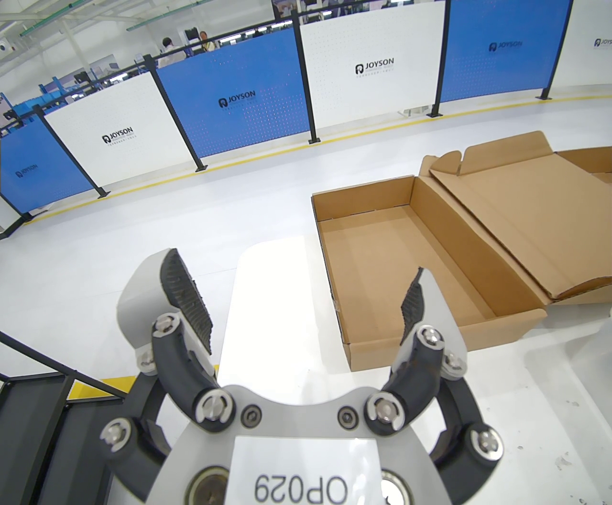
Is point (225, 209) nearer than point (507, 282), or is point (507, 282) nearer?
point (507, 282)

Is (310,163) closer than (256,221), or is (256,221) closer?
(256,221)

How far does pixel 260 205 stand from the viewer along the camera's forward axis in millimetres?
1919

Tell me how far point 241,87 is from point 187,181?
1.16 meters

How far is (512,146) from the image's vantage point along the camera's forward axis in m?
0.42

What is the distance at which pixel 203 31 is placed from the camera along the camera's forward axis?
3041 mm

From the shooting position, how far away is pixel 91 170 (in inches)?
102.56

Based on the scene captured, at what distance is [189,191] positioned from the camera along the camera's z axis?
7.787ft

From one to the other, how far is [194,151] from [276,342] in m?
3.05

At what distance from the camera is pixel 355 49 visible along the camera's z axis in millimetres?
2137

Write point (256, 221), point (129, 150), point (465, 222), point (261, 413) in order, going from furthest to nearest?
point (129, 150) > point (256, 221) > point (465, 222) > point (261, 413)

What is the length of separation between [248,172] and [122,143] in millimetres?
1534

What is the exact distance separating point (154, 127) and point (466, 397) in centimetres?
328.0

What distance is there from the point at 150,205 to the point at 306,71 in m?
2.10

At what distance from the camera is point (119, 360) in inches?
45.22

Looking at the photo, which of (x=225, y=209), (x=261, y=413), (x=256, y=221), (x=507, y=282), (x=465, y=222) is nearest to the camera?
(x=261, y=413)

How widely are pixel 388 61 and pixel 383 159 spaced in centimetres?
110.1

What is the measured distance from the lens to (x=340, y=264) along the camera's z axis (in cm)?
39.2

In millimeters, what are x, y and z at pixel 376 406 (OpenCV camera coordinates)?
(21, 40, 60)

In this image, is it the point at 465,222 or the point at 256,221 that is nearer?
the point at 465,222

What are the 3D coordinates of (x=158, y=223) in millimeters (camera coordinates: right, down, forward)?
(-1247, -314, 2031)

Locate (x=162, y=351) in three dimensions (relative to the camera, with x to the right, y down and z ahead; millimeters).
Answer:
(-46, 32, 77)

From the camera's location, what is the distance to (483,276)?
0.30 m
